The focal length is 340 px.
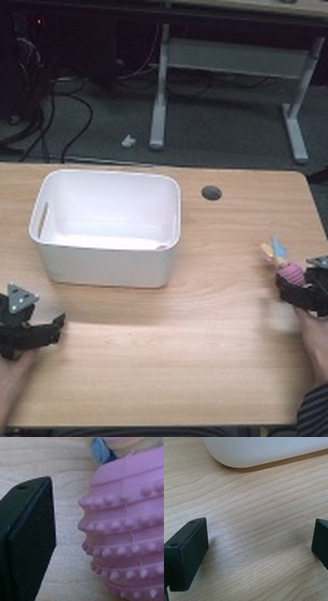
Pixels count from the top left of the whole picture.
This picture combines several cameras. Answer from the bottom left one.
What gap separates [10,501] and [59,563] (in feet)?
0.203

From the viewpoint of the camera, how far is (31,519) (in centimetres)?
8.5

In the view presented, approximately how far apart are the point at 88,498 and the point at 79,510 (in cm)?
6.8

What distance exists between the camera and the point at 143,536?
0.307 ft

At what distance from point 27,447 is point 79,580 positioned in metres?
0.076

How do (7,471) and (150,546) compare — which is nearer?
(150,546)

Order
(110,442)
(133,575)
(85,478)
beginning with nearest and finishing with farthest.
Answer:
(133,575) → (110,442) → (85,478)

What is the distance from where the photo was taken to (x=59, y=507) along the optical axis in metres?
0.157

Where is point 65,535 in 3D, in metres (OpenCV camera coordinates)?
(-0.006, 0.007, 0.150)

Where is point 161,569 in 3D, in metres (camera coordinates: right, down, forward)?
(0.022, 0.014, 0.093)

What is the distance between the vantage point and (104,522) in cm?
9.4

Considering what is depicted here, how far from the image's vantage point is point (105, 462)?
11.5cm

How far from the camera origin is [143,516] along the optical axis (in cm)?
9.1

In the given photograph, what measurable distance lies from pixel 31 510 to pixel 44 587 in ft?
0.207

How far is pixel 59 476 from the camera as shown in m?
0.165

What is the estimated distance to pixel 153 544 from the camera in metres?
0.092

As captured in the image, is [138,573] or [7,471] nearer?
[138,573]

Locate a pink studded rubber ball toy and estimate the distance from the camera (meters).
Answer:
(163, 529), 0.092 meters
